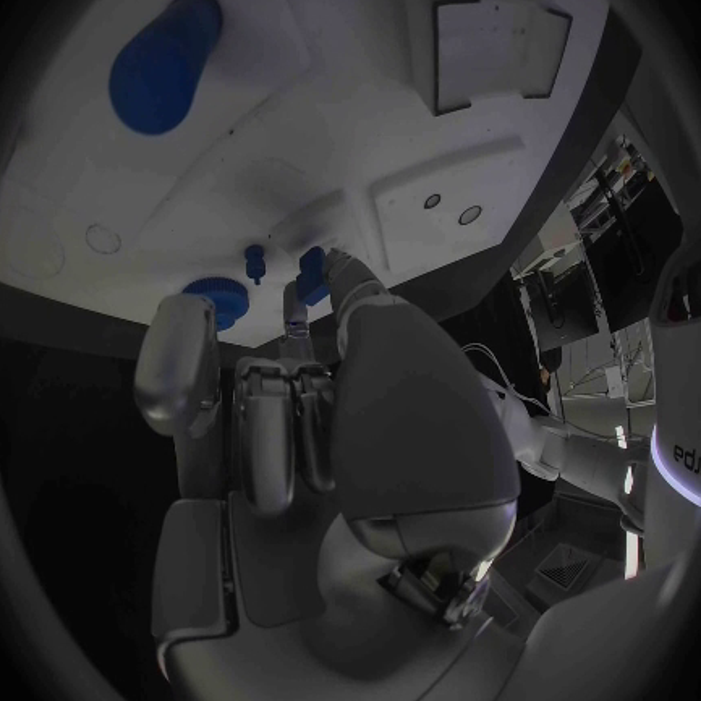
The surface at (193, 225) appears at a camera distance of 9.8cm.
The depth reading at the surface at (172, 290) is 13.6cm.
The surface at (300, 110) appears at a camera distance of 6.8cm.
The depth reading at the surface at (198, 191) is 8.1cm.
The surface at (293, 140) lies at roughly 8.0cm from the camera.
